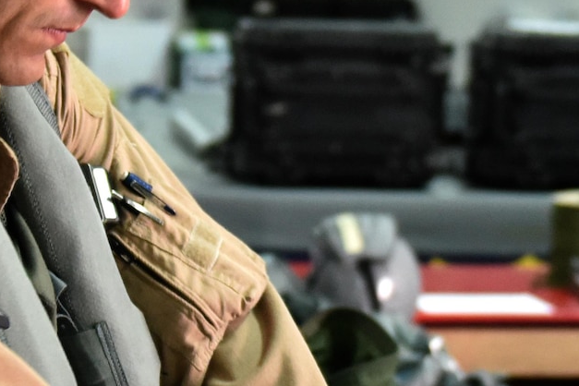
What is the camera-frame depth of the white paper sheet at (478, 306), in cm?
357.0
